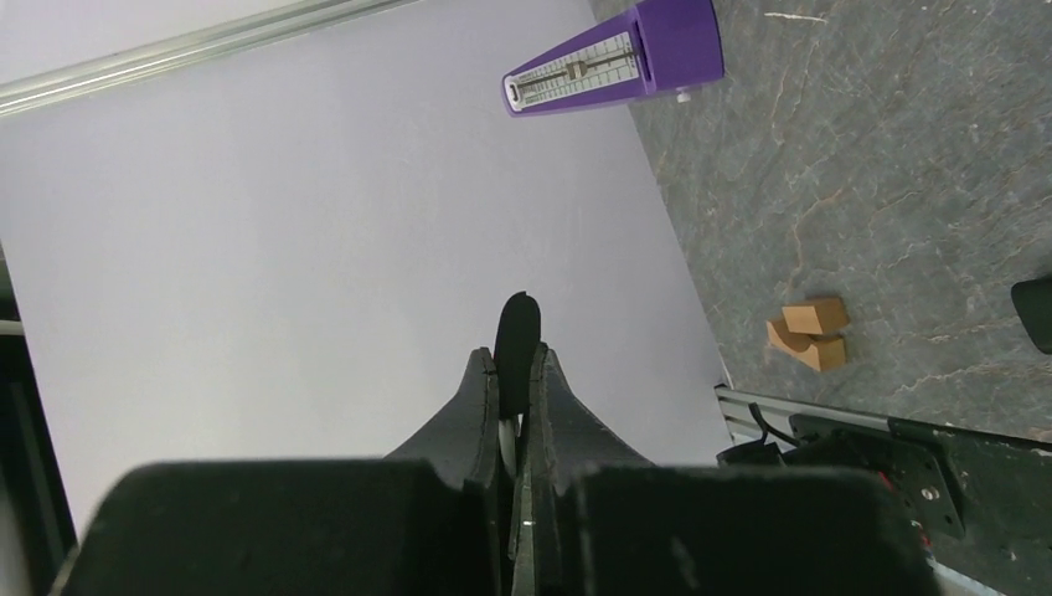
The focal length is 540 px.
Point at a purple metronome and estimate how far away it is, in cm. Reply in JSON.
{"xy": [648, 55], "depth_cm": 49.6}
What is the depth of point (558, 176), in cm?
79.8
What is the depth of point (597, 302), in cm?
78.4
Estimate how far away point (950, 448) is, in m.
0.373
